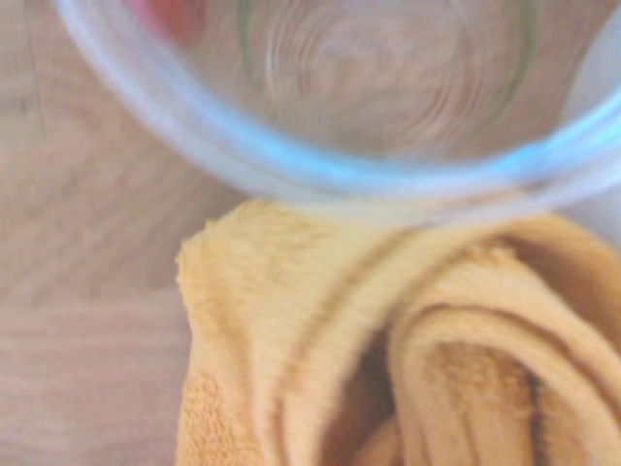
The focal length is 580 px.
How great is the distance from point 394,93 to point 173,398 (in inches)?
4.46

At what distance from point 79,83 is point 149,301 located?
69 millimetres

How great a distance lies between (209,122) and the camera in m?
0.18

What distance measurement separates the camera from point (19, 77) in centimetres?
17.8

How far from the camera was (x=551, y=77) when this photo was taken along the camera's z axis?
0.17m

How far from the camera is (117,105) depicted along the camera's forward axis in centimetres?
17.7

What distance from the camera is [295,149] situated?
175 mm

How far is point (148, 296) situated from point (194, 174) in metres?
0.04

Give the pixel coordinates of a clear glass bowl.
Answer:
(340, 107)

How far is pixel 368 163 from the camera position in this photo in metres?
0.17

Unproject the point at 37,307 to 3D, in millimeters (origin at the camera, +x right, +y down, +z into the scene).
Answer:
(-85, 22, 178)

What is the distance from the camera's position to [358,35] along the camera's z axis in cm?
17.4

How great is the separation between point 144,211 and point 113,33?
0.05 meters

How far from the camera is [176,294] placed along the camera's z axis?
177mm

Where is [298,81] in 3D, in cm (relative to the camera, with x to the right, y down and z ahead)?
(-0.6, -4.6, 17.5)
